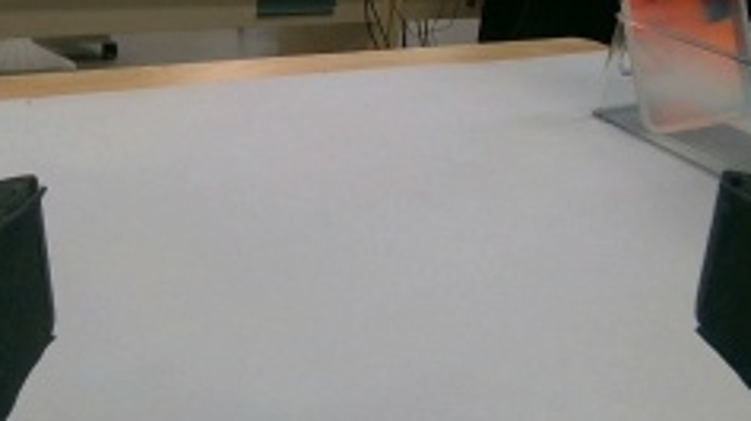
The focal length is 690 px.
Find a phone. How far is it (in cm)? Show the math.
Position in the image: (689, 39)
Opposite edges: (626, 24), (745, 4)
Size in the image = sqrt((745 - 626)^2 + (24 - 4)^2) = 121 px
Real size ≈ 7.8 cm
Depth = focal length * real size / size in the image = 690 * 7.8 / 121 = 44.5 cm
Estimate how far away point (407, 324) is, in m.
0.26
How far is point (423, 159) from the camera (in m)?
0.40
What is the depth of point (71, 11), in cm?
142.4
